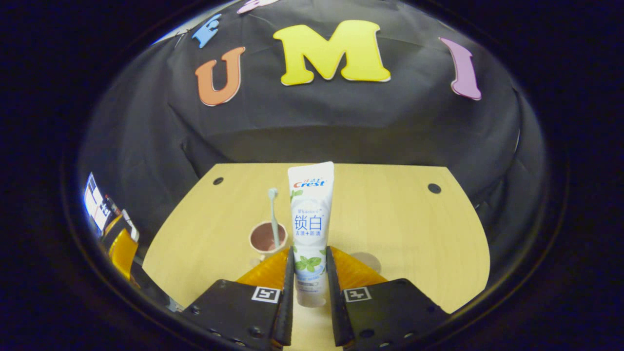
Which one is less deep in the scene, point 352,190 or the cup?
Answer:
The cup.
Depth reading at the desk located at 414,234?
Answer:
0.302 meters.
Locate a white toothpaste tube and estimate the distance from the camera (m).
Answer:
310,219, 0.115 meters
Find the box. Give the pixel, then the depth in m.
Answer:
Not in the image.
